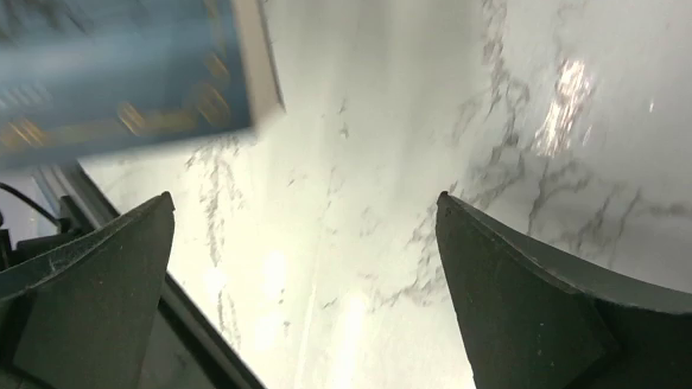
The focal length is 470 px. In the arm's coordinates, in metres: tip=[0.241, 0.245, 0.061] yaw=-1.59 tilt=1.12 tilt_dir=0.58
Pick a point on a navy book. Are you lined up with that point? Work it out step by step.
Navy book: pixel (100, 23)
Where the gripper would land, going straight down: (403, 192)
Error right in the picture ≈ -0.017 m
Error up in the picture ≈ 0.054 m
Picture right, in the arm's axes = (cos(yaw), sin(yaw)) = (cos(-1.59), sin(-1.59)) = (-0.019, -1.000)
Picture up, in the arm's axes = (-sin(yaw), cos(yaw)) = (1.000, -0.019)
Move = error right * picture right + error up * picture up = -0.017 * (-0.019, -1.000) + 0.054 * (1.000, -0.019) = (0.054, 0.016) m
Target = tip + move = (0.241, 0.245) + (0.054, 0.016) = (0.295, 0.261) m
Length of the move = sqrt(0.054^2 + 0.016^2) = 0.056 m
Lined up (within 0.02 m)? 0.056 >= 0.02, so no
